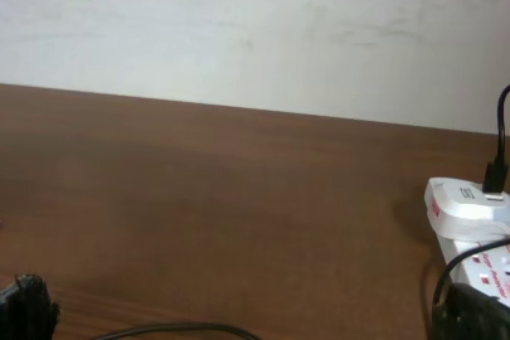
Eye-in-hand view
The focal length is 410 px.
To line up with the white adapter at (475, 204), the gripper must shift right.
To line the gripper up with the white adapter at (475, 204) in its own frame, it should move 18 centimeters right and 11 centimeters down.
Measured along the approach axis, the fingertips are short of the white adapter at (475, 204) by 22 centimeters.
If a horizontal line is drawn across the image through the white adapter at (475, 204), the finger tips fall below it.
